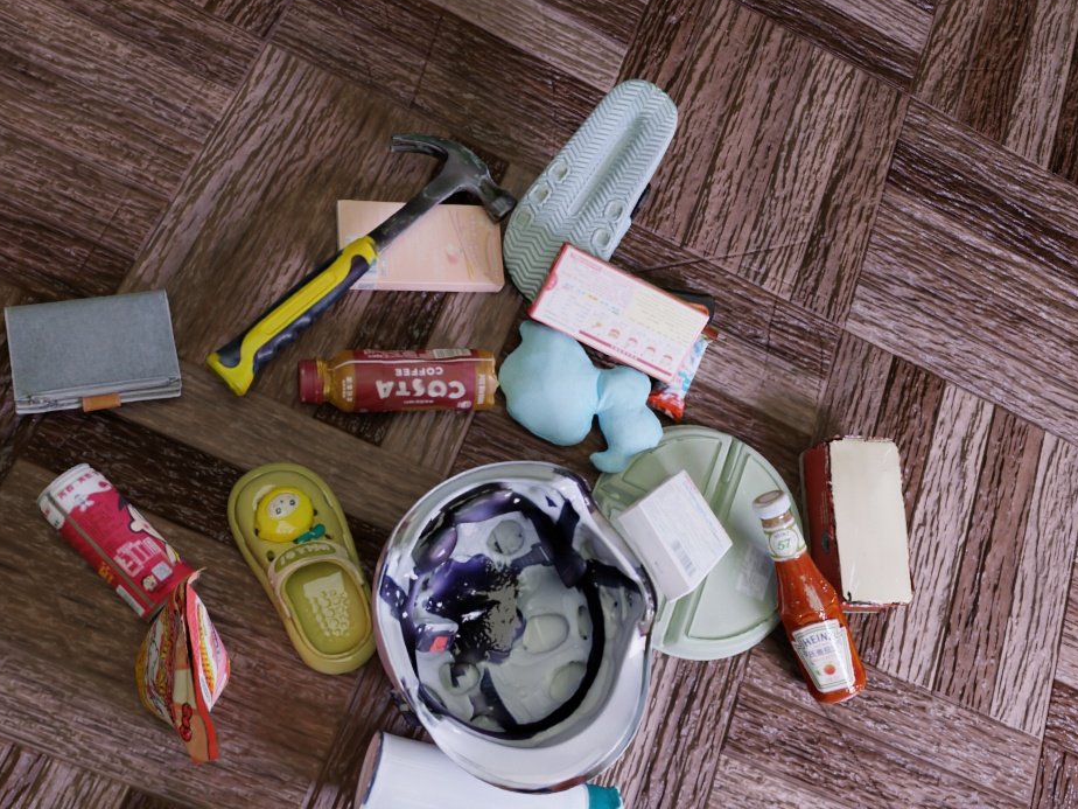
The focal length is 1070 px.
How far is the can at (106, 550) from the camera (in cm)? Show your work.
Edge pixels: (54, 479), (167, 596)
Real size parallel to the image plane ≈ 13.2 cm
Apparent size = √((167 − 54)² + (596 − 479)²) = 163 px
Depth = focal length × real size ÷ apparent size = 1070 × 13.2 ÷ 163 = 86.7 cm
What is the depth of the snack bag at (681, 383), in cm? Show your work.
Edge pixels: (709, 326), (670, 418)
Real size parallel to the image plane ≈ 10.0 cm
Apparent size = √((709 − 670)² + (418 − 326)²) = 100 px
Depth = focal length × real size ÷ apparent size = 1070 × 10.0 ÷ 100 = 107.0 cm
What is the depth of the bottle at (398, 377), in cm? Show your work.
Edge pixels: (298, 380), (498, 380)
Real size parallel to the image plane ≈ 18.1 cm
Apparent size = 498 − 298 = 200 px
Depth = focal length × real size ÷ apparent size = 1070 × 18.1 ÷ 200 = 96.8 cm
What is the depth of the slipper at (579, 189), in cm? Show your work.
Edge pixels: (671, 97), (516, 289)
Real size parallel to the image plane ≈ 24.2 cm
Apparent size = √((671 − 516)² + (289 − 97)²) = 247 px
Depth = focal length × real size ÷ apparent size = 1070 × 24.2 ÷ 247 = 104.8 cm
